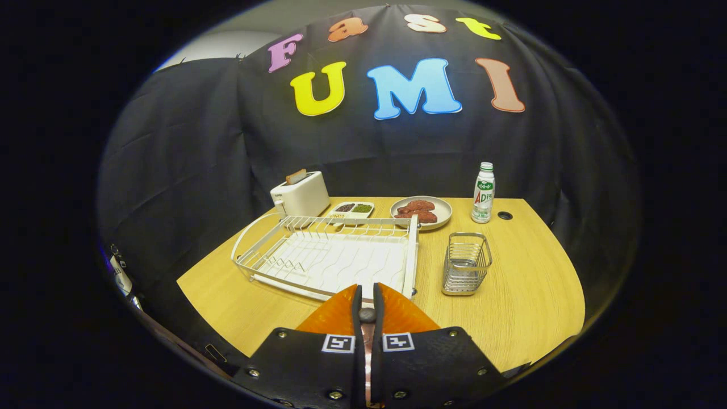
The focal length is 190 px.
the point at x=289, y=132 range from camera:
775 millimetres
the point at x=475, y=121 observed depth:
510 millimetres
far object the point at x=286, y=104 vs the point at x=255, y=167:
the point at x=255, y=167
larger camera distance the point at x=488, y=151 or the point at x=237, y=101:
the point at x=237, y=101
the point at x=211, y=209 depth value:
704 millimetres
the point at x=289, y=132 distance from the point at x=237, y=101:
509 millimetres
